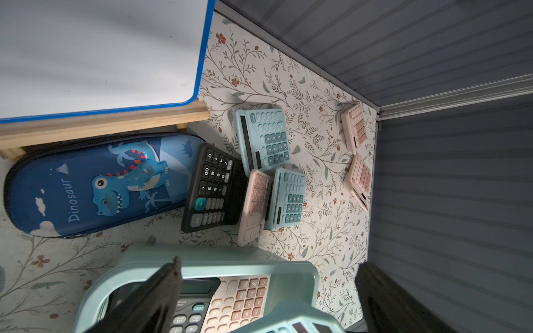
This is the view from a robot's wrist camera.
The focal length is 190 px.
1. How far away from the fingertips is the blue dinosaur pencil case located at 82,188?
255 millimetres
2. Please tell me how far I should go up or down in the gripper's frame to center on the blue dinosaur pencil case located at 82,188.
34 millimetres down
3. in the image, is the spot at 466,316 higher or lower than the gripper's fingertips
lower
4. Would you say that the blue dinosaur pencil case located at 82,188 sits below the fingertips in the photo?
no
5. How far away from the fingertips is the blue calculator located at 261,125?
312 millimetres
